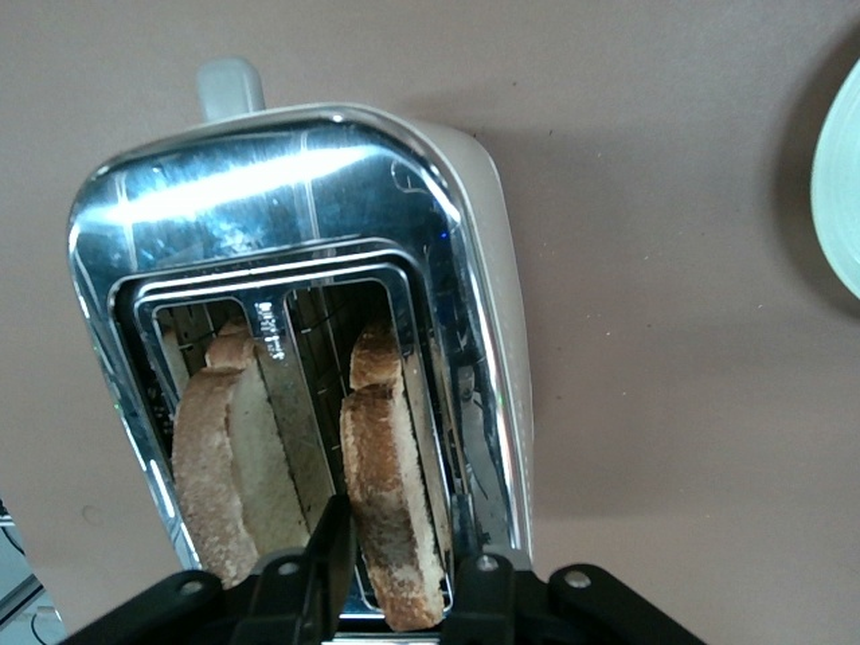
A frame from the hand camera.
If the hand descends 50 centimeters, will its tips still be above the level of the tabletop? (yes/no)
no
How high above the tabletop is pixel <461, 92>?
~0.0 centimeters
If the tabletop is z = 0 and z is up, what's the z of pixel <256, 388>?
~19.1 centimeters
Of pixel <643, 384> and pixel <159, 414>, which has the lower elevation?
pixel <643, 384>
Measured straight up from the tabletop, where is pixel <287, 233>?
~18.3 centimeters
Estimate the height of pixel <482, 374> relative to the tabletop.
~18.0 centimeters
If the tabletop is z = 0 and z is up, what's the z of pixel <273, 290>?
~18.2 centimeters
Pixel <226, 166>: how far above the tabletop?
~18.1 centimeters
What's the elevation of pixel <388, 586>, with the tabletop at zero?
~22.2 centimeters
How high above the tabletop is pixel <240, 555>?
~22.6 centimeters
